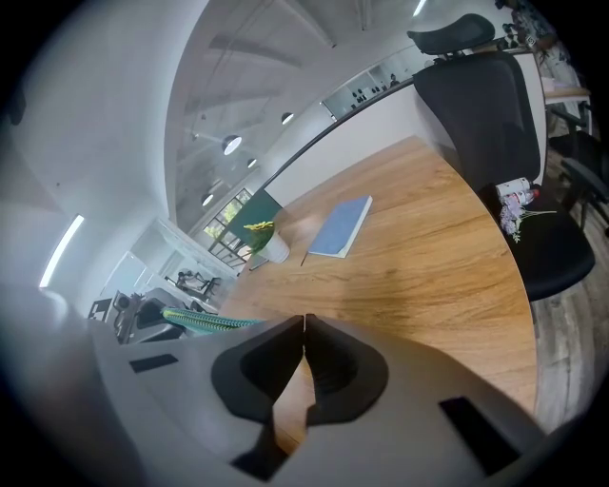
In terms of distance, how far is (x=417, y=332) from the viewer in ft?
0.47

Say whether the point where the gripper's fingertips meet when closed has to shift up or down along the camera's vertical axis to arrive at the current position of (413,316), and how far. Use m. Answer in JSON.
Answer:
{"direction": "down", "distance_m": 0.047}

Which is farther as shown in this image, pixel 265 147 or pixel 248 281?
pixel 265 147

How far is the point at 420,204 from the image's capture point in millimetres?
262

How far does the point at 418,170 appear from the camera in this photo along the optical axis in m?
0.32

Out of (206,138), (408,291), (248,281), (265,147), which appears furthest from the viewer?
(265,147)

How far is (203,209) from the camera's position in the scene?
409.9cm

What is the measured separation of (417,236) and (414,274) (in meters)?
0.08

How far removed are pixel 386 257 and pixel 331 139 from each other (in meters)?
0.65

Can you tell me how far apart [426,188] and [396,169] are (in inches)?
6.68

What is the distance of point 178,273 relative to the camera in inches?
109.04

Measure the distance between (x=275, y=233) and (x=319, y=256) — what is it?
0.606 ft

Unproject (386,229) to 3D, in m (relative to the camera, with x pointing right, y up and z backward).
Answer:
(0.177, 0.033, -0.290)

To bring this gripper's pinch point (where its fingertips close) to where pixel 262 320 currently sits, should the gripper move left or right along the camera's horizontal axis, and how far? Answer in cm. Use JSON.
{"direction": "left", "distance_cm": 12.5}

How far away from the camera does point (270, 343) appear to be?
7.2 centimetres

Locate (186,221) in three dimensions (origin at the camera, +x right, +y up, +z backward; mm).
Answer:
(-3719, 729, -3659)

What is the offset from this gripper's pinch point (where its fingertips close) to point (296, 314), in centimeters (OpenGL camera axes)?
(-1.6, -11.1, -21.2)

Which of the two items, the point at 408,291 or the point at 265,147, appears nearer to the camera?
the point at 408,291

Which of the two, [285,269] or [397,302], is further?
[285,269]

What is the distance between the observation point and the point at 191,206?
3810 mm

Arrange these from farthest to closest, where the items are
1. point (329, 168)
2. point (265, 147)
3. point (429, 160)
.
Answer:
point (265, 147), point (329, 168), point (429, 160)

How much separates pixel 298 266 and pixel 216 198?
5315 millimetres

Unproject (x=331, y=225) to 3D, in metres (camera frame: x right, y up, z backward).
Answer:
(0.078, 0.058, -0.435)

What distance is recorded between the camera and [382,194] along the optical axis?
14.63 inches

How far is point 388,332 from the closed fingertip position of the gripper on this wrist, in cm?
15.9

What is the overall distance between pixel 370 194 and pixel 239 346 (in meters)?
0.47

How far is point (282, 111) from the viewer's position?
4019mm
